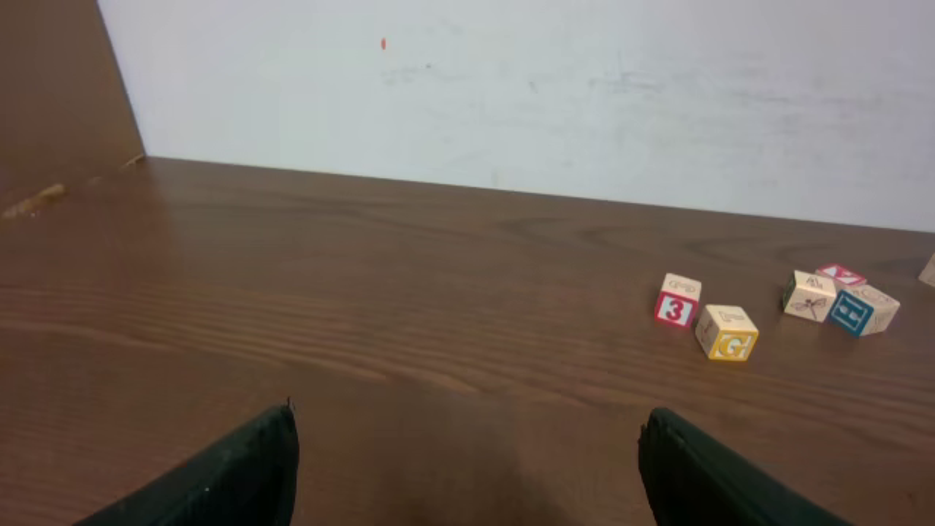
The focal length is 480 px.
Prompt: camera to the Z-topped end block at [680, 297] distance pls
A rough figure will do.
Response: 0.38 m

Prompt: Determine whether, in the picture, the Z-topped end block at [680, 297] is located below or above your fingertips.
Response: above

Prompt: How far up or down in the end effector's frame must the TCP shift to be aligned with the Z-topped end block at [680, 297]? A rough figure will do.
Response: down 0.12 m

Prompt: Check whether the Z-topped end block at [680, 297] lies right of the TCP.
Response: yes

